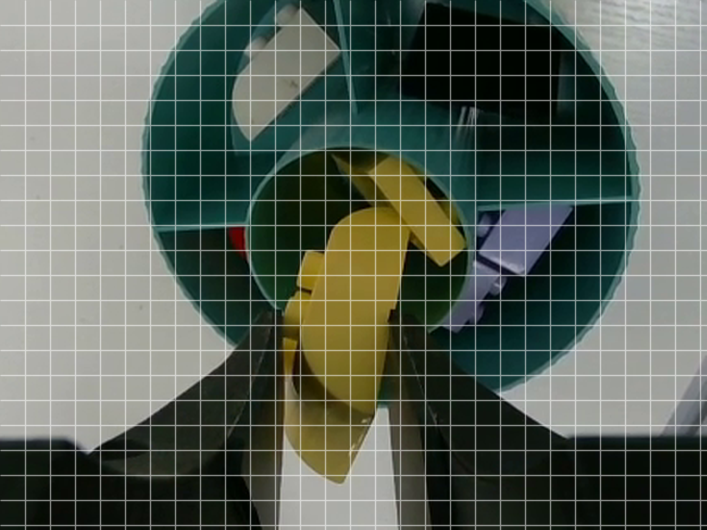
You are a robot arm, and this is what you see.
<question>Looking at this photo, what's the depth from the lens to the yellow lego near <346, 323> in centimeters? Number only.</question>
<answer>15.4</answer>
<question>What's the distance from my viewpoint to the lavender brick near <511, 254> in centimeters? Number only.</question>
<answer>22.6</answer>
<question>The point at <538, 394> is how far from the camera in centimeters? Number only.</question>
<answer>32.9</answer>
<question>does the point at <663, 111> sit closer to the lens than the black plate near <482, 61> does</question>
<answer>No.</answer>
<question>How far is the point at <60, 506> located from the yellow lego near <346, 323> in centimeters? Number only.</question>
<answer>12.1</answer>
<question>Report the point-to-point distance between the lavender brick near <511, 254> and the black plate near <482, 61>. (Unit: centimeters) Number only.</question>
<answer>6.6</answer>
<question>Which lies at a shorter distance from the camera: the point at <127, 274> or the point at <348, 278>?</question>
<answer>point at <348, 278></answer>
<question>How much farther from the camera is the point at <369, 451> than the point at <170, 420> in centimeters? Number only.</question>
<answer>28.8</answer>
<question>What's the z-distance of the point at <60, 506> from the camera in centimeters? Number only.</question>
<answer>3.3</answer>
